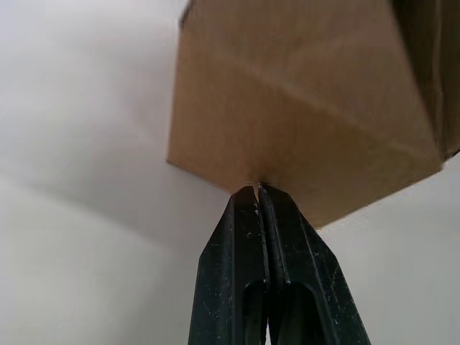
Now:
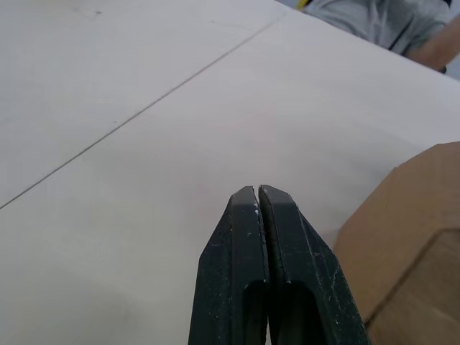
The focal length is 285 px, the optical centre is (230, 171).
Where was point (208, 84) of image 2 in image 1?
out of view
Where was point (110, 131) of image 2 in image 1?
out of view
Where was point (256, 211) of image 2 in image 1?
on the gripper
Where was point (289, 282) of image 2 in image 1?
on the gripper
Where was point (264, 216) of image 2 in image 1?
on the gripper
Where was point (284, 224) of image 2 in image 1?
on the gripper
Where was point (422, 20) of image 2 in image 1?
out of view
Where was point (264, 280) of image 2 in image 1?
on the gripper
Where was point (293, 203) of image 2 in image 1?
on the gripper
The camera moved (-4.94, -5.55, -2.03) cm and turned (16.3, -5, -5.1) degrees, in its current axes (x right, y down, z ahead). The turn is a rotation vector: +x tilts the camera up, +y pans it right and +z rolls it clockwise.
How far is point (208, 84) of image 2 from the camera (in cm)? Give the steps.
Same point in image 1: out of view, so can't triangulate
Depth ≈ 28.8 cm
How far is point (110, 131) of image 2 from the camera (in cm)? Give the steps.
Same point in image 1: out of view, so can't triangulate
Depth ≈ 22.2 cm
